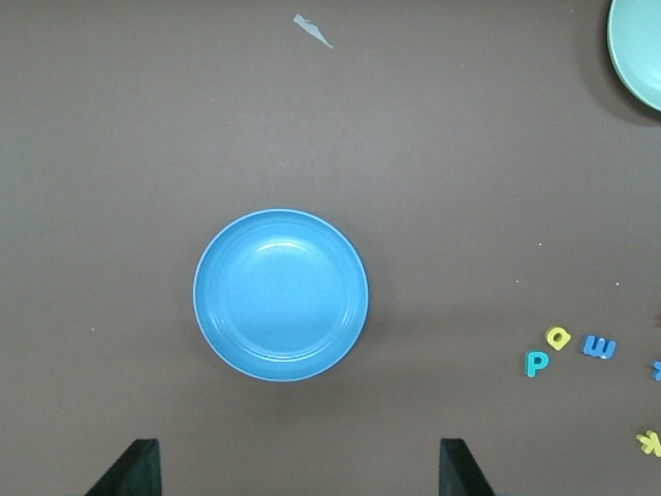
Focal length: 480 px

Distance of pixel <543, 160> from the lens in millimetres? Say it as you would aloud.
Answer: five hundred fifty-three millimetres
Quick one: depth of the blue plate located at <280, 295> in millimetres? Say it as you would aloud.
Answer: five hundred fifty-one millimetres
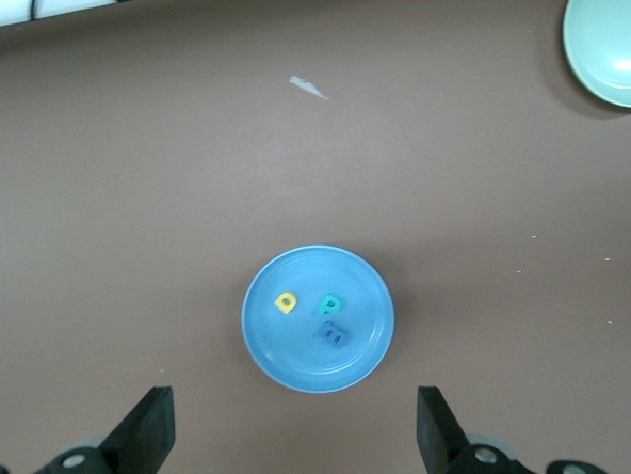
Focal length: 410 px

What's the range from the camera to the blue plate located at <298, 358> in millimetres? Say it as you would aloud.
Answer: five hundred fifty-nine millimetres
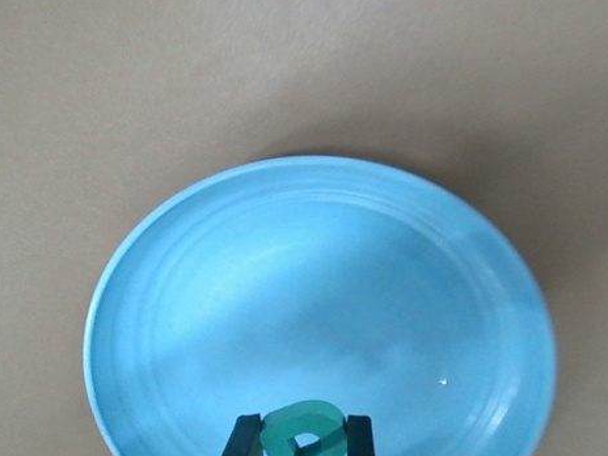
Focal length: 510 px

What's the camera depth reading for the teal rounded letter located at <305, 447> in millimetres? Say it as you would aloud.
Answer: one hundred fifty-one millimetres
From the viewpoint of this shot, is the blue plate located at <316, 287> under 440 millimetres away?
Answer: yes
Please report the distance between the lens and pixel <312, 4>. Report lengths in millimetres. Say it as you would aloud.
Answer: one hundred ninety-five millimetres
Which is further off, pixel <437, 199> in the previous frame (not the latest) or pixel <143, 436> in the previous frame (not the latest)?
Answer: pixel <437, 199> in the previous frame (not the latest)
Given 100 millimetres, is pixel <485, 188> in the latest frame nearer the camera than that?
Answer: no
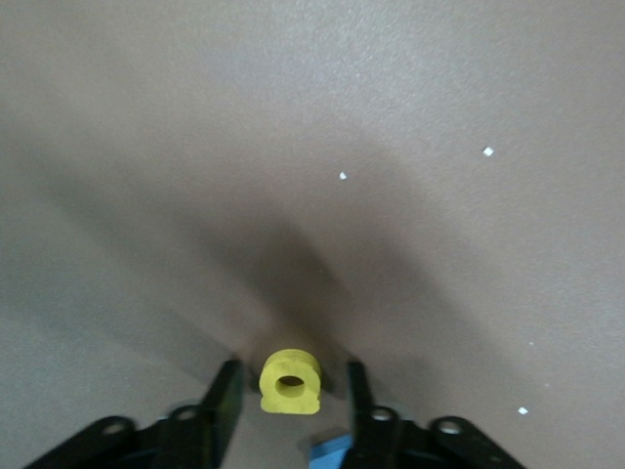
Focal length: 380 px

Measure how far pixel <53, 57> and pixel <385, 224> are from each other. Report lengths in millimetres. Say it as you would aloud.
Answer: one hundred twenty-eight millimetres
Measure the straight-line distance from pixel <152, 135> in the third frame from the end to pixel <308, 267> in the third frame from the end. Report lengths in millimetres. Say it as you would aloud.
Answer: two hundred sixty-seven millimetres
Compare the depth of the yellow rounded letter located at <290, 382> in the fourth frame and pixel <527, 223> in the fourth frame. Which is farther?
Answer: the yellow rounded letter located at <290, 382> in the fourth frame
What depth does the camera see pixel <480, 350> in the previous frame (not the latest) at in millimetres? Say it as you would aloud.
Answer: two hundred seventeen millimetres
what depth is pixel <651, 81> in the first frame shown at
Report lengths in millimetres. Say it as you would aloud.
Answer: five hundred thirty-eight millimetres
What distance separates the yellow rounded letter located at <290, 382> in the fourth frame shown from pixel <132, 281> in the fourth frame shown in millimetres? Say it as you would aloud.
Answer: seventy-five millimetres
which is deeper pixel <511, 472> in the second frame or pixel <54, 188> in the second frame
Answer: pixel <54, 188> in the second frame
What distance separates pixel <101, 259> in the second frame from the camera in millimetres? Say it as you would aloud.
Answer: five hundred sixty millimetres
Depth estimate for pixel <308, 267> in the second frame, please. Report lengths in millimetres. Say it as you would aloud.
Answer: five hundred forty-seven millimetres
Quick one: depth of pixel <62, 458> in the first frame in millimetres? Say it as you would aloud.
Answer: five hundred sixty-seven millimetres
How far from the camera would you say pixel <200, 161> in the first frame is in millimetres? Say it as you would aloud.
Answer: five hundred forty-nine millimetres
